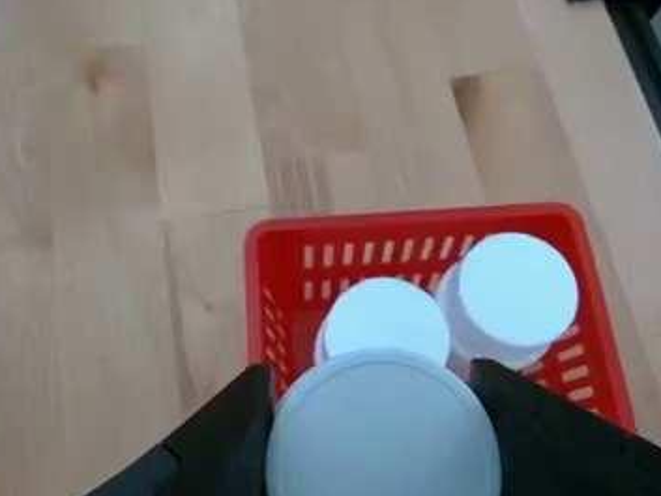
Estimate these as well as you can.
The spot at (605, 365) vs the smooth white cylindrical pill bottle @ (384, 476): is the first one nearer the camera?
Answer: no
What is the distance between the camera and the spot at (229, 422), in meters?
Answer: 0.079 meters
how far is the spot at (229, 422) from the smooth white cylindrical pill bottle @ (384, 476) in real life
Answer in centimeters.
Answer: 2.4 centimeters
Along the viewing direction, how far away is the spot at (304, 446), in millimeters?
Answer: 86 millimeters
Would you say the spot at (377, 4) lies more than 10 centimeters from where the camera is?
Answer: yes
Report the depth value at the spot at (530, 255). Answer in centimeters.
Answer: 18.3 centimeters
